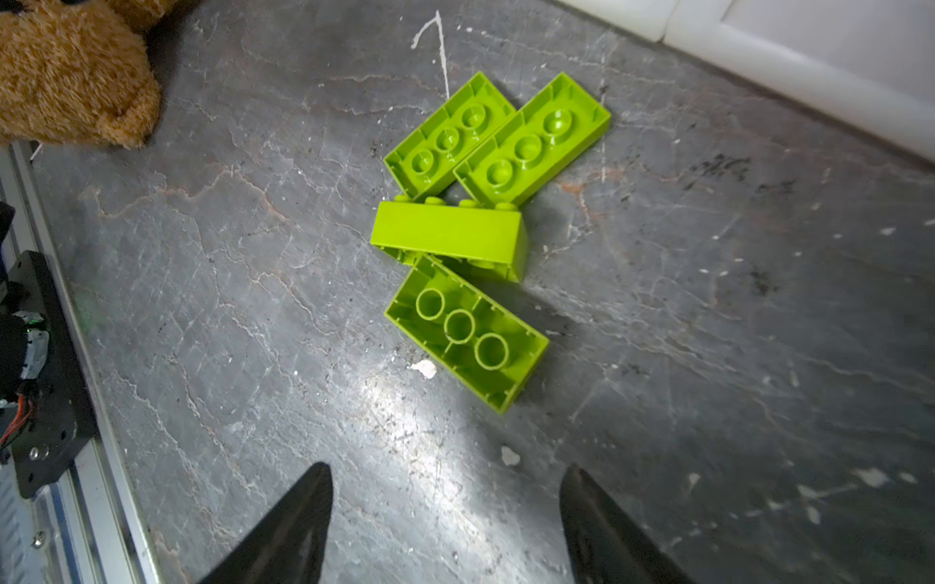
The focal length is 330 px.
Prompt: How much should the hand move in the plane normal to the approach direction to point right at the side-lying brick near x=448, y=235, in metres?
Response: Right 0.001 metres and up 0.048 metres.

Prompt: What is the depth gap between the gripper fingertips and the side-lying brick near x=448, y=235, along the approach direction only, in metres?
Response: Approximately 0.065 metres.

